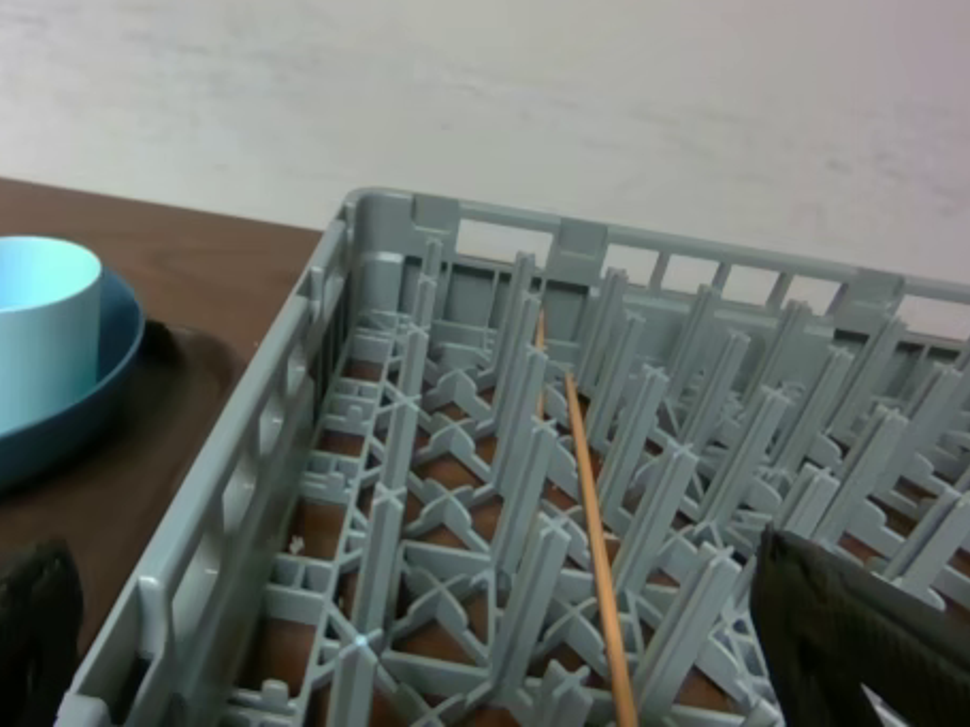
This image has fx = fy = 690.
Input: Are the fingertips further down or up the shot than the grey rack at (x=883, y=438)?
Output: The fingertips are further down in the shot.
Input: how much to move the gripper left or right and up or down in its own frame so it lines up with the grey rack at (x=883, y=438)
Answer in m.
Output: In the gripper's frame, pointing the fingers straight at the grey rack at (x=883, y=438) calls for a shift of 0.219 meters to the right and 0.100 meters down.
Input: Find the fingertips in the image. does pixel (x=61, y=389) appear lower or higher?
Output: Pixel (x=61, y=389) is higher in the image.
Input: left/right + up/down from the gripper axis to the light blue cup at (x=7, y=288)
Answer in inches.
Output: Move 7.6 inches to the left and 1.8 inches down.
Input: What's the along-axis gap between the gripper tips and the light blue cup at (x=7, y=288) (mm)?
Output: Around 243 millimeters to go.
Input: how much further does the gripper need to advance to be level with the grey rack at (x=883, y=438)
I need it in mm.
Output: Approximately 196 millimeters.
